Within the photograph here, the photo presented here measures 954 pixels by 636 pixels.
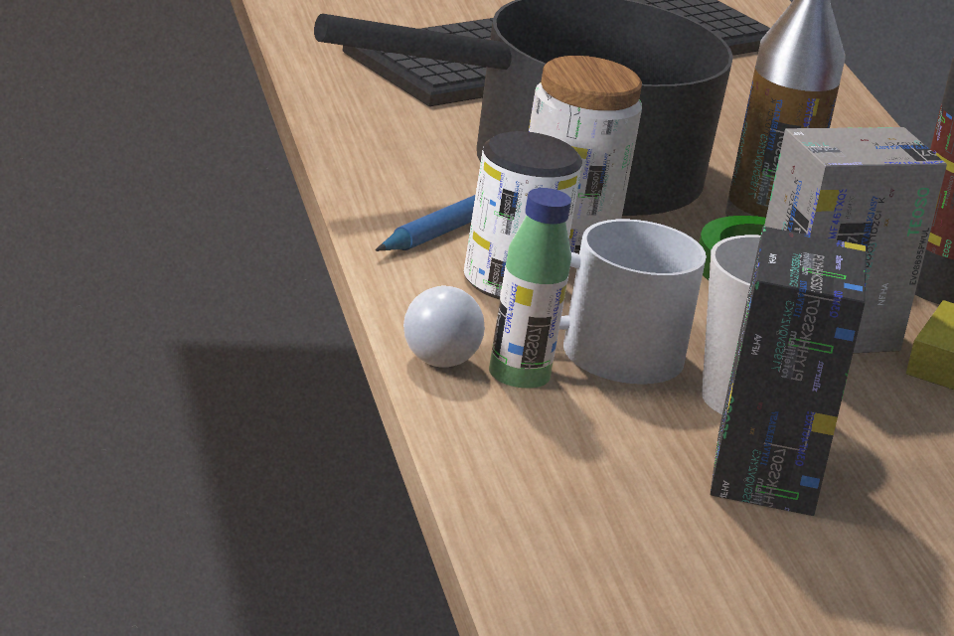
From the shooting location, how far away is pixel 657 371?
1.807 metres

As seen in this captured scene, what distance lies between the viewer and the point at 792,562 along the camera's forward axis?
1.621 m

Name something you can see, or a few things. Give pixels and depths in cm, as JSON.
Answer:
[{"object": "pot", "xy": [595, 33], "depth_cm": 219.1}, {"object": "box", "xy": [789, 370], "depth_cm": 163.3}]

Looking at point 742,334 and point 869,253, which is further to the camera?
point 869,253

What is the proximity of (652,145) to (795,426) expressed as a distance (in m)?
0.444

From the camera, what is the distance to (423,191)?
2048 millimetres

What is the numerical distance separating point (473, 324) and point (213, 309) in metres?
1.447

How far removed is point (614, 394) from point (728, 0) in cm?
87.7

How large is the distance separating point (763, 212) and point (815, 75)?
12.4cm

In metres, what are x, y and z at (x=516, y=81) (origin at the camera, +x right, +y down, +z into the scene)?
(0.032, -0.189, 2.043)

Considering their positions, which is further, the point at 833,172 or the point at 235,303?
the point at 235,303

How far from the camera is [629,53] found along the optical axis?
2196 millimetres

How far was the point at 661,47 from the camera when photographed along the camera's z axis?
2.182 metres

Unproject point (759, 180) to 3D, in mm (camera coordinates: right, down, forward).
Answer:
(227, -111, 2048)

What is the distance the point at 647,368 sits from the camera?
1.802 meters

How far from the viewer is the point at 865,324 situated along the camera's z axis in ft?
6.196

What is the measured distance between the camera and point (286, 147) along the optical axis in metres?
2.140

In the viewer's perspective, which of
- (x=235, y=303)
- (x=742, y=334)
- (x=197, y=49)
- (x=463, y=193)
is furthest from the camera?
(x=197, y=49)
